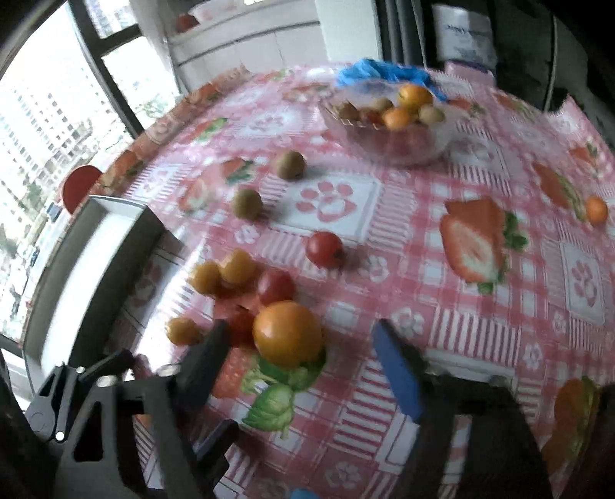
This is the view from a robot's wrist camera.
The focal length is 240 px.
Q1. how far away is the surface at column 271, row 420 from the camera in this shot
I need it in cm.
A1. 10.9 cm

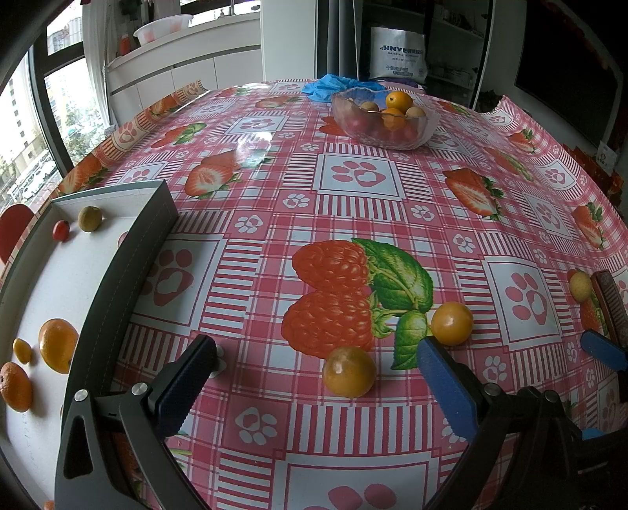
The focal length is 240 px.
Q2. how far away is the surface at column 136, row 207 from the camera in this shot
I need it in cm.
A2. 15.9 cm

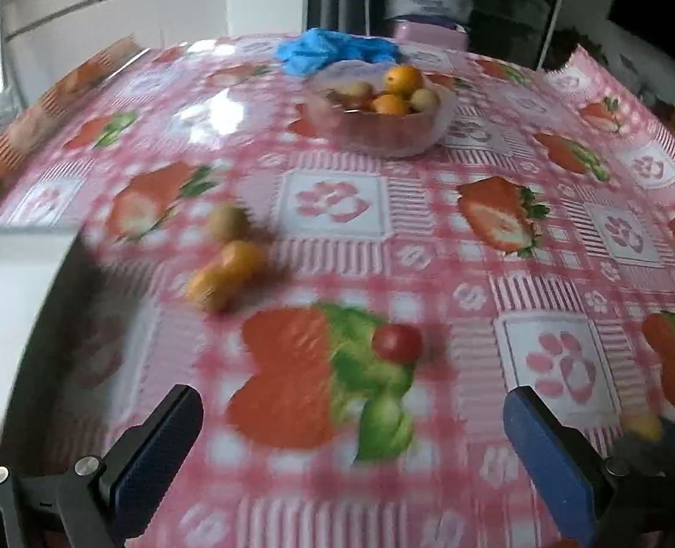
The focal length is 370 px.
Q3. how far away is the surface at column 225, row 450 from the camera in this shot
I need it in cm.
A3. 13.8 cm

